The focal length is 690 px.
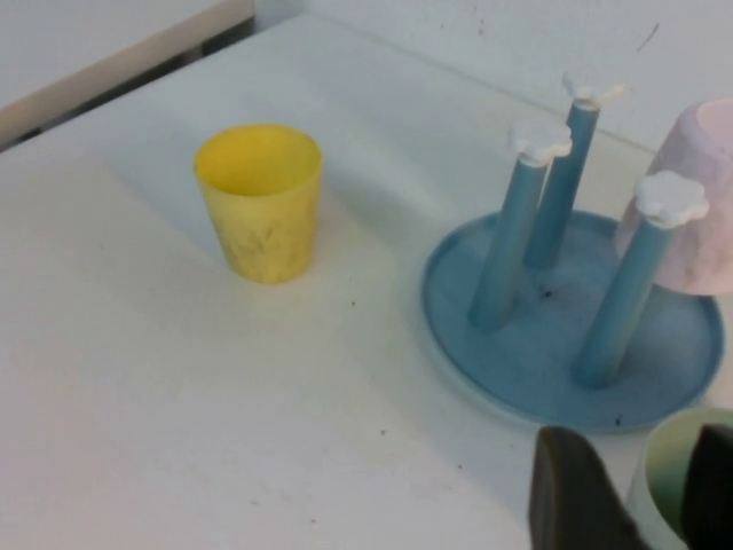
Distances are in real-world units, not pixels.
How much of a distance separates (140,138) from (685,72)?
1.448 ft

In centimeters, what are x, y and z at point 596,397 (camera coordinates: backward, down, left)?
(-41.2, 6.3, -13.7)

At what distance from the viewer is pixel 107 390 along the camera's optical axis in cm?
41.2

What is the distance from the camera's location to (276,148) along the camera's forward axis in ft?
1.509

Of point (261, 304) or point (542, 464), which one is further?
point (261, 304)

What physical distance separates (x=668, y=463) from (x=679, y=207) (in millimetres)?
115

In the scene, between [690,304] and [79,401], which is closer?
[79,401]

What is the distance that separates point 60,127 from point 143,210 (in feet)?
0.449

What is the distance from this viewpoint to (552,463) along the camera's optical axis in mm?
101

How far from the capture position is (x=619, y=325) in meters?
0.383

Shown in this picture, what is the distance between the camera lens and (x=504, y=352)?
434 millimetres

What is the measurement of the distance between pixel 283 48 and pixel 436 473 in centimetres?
46.9

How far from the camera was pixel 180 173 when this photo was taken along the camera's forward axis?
551 mm

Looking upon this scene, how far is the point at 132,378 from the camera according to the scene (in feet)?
1.371

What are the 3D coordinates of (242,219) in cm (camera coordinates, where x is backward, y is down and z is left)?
(-41.6, -4.2, 7.3)

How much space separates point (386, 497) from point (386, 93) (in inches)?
15.45

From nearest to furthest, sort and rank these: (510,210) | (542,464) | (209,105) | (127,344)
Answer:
1. (542,464)
2. (510,210)
3. (127,344)
4. (209,105)

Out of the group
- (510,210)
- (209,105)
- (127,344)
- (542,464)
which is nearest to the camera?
(542,464)

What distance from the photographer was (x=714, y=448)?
0.359ft

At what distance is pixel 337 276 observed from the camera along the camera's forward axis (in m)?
0.479

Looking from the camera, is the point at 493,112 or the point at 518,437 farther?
the point at 493,112

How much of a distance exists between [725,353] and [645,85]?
247 mm

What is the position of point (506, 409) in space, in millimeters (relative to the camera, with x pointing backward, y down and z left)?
(-406, 70, -83)
